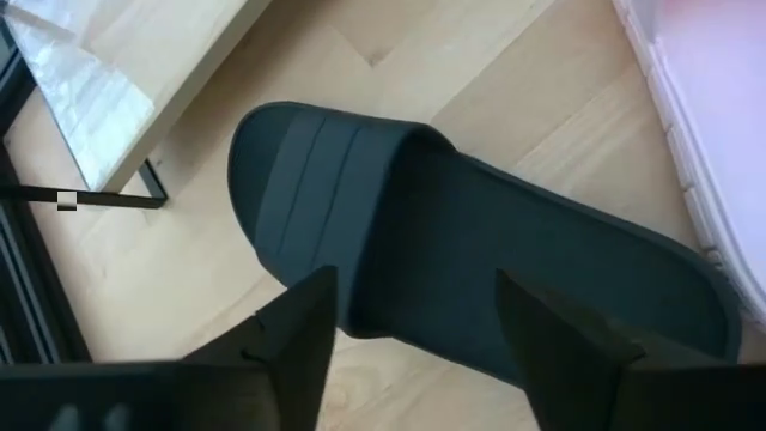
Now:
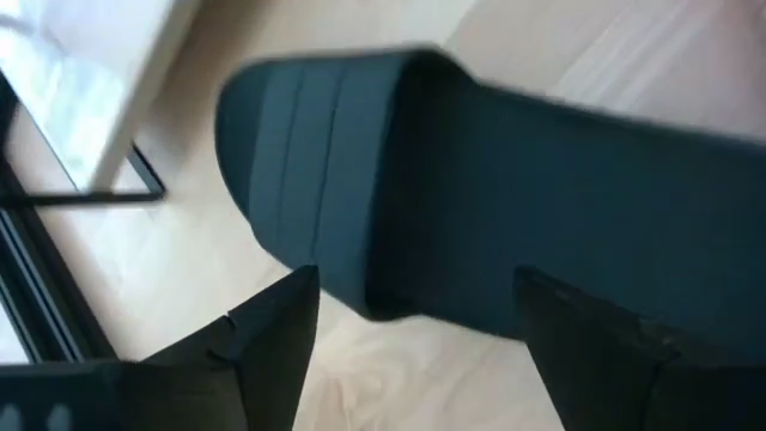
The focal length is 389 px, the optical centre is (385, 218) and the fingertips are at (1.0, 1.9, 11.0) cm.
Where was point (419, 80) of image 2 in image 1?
[412, 149]
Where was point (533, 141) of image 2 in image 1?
[496, 208]
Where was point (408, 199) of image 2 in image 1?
[392, 239]
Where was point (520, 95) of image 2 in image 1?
[492, 169]
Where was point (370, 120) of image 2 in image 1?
[372, 175]
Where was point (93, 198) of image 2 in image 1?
[97, 196]
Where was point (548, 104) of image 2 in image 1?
[513, 180]
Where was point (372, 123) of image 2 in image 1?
[373, 178]
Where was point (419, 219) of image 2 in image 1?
[399, 257]
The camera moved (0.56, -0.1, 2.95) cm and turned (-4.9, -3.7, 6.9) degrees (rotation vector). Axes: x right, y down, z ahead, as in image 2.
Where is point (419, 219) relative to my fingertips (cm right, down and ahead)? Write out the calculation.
In image 1: (399, 257)
Lens distortion: small
With the camera's turn undone = (399, 257) rotated by (4.9, 3.7, -6.9) degrees = (427, 220)
Shift in x = 427 - 419 = 8 px, too small to triangulate
Estimated depth ≈ 15.1 cm
Right of the camera = (x - centre x) · depth / focal length = (419 - 385) · 15.1 / 389 = 1.3 cm
Down from the camera = (y - centre y) · depth / focal length = (219 - 218) · 15.1 / 389 = 0.0 cm
From the fingertips = (right, down, depth) - fingertips = (1.3, 0.0, 15.1) - (1.0, 1.9, 11.0) = (0.3, -1.9, 4.1) cm
Between the fingers? no
